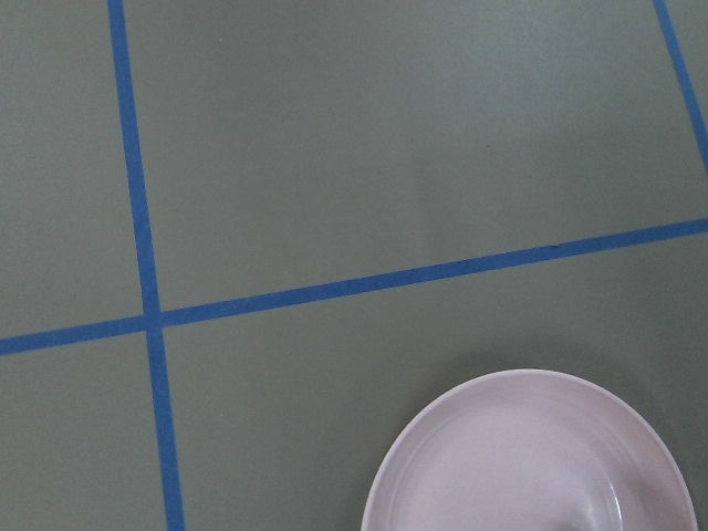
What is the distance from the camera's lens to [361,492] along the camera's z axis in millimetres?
312

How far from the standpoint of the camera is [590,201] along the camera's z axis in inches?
14.11

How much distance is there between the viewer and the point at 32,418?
0.301 metres

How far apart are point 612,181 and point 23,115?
39.9cm

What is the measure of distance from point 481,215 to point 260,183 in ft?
0.493

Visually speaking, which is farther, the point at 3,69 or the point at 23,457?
the point at 3,69

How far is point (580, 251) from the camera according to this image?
351 mm

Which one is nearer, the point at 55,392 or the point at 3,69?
the point at 55,392

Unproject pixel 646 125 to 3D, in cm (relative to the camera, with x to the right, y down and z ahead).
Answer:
(21.3, -10.3, 37.3)

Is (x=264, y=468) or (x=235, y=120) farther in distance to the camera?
(x=235, y=120)

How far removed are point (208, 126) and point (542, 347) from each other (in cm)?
26.5

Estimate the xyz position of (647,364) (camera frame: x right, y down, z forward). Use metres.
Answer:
(0.196, 0.065, 0.342)

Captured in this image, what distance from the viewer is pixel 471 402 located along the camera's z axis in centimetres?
31.1

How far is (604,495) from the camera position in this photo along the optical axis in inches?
12.52

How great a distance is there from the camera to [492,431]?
32.0 centimetres

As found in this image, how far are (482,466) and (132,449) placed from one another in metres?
0.211

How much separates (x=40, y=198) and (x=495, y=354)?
30.6 cm

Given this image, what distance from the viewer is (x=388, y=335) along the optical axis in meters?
0.330

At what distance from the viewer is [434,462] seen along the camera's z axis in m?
0.313

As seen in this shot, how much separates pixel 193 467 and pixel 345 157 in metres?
0.217

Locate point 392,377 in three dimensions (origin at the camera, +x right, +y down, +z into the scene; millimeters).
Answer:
(24, 70, 325)
